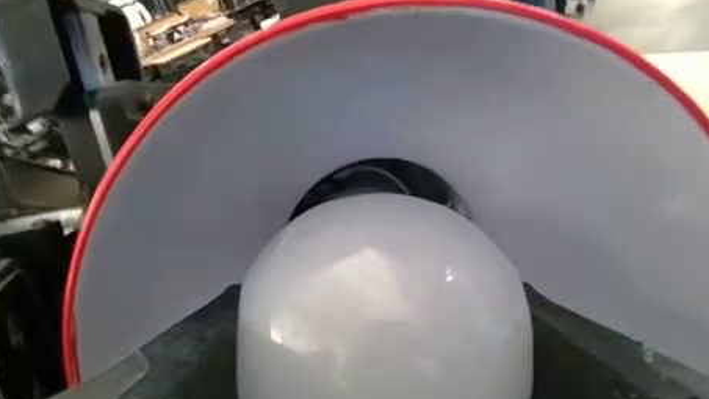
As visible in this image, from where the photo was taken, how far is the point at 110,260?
0.093 m

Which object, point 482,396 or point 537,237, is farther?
point 537,237

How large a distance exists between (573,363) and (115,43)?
0.483 ft

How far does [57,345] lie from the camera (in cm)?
12.3

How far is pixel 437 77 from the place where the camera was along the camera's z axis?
92 millimetres

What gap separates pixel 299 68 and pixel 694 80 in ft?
3.653

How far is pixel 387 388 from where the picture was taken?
75 millimetres

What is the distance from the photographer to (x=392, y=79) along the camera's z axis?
92 millimetres

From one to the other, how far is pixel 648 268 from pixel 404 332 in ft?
0.185

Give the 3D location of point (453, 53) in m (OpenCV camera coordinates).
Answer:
(0.017, -0.025, 0.089)

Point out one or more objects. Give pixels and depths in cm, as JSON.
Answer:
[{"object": "white-lined shade", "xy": [615, 165], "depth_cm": 9.6}, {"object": "white lightbulb", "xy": [381, 327], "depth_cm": 7.6}]

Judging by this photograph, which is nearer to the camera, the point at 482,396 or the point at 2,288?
the point at 482,396

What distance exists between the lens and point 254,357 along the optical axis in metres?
0.080

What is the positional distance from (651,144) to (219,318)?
0.082 m

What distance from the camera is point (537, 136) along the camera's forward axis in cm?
9.7

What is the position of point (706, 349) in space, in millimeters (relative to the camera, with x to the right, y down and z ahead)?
(70, 30, 101)

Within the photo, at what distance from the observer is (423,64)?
9.1cm
